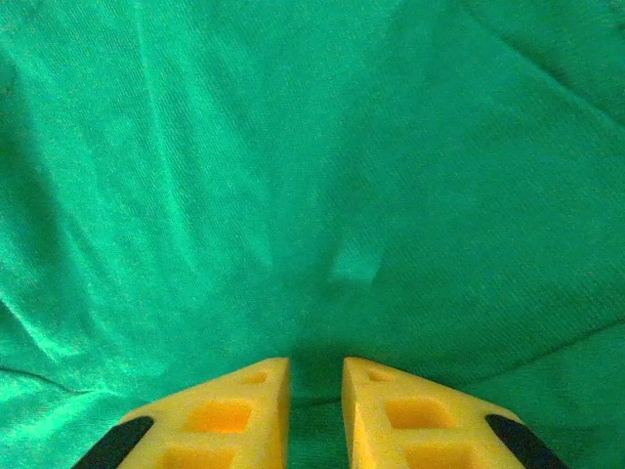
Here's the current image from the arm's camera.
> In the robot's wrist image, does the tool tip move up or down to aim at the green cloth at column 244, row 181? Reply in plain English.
In the picture, up.
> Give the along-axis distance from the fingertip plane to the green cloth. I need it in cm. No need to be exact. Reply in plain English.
Estimated 2 centimetres.
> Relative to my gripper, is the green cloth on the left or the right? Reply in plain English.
Pretty sure it's left.
